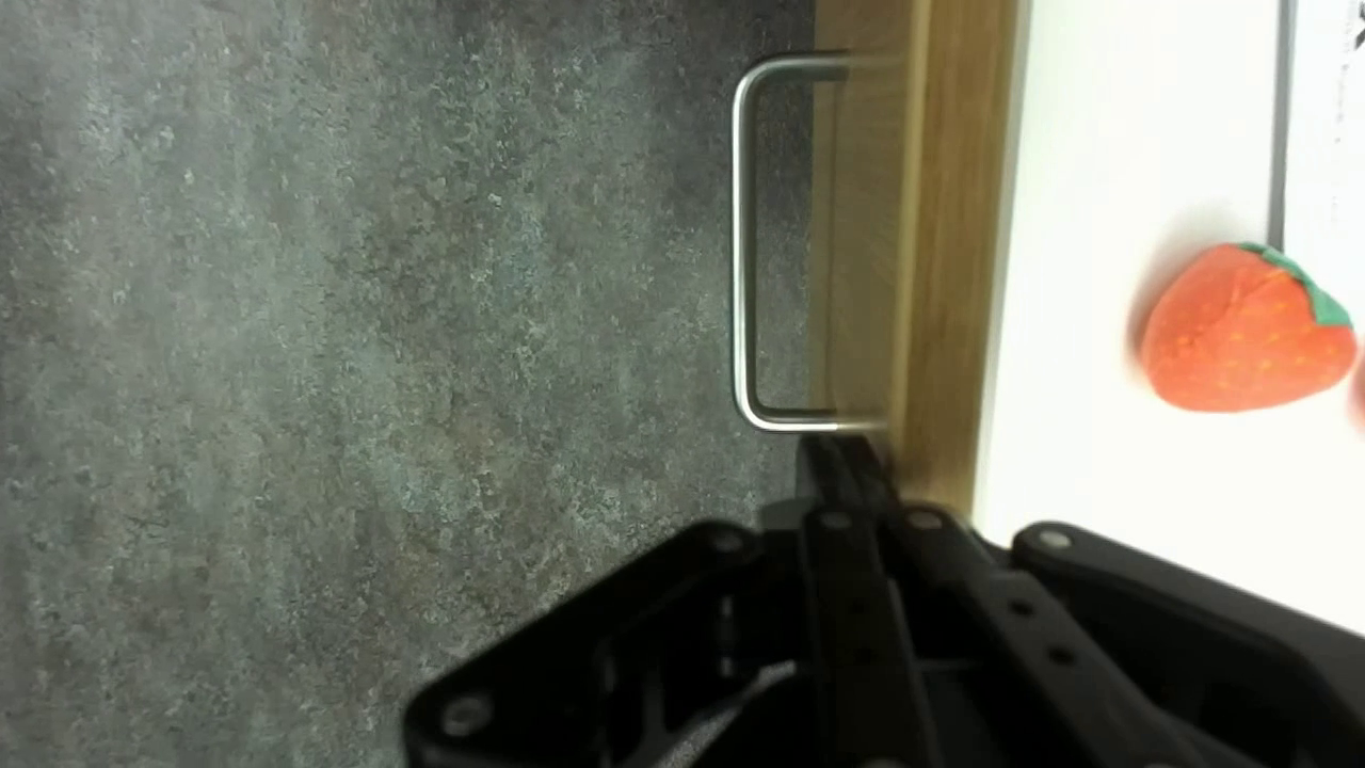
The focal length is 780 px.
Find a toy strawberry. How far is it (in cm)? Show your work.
Pixel: (1241, 331)
Opposite edges: (1171, 281), (1302, 398)
Apparent size = sqrt((1302 - 1171)^2 + (398 - 281)^2) = 176 px
True size: about 5.2 cm
Depth = focal length * true size / apparent size = 780 * 5.2 / 176 = 23.0 cm
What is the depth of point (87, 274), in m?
1.09
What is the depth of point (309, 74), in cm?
98.6
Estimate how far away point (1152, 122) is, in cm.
25.4
